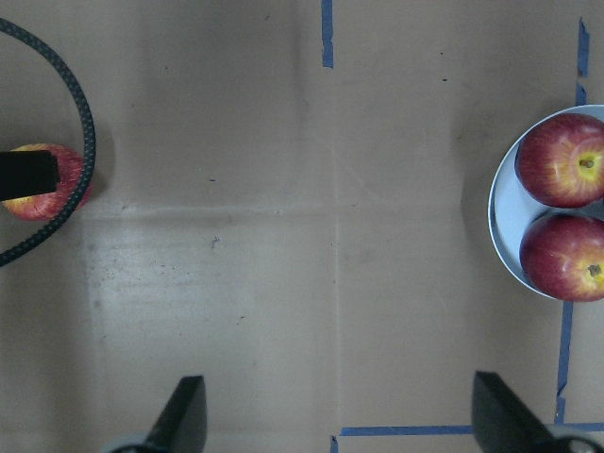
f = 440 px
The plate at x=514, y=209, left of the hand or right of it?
right
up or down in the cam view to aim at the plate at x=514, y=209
up
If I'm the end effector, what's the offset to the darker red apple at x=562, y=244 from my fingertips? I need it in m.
0.201 m to the right / 0.023 m up / 0.207 m forward
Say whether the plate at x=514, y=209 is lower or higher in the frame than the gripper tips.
higher
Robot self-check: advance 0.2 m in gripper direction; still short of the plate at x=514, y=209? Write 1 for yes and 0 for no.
1
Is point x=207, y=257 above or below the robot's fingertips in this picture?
above
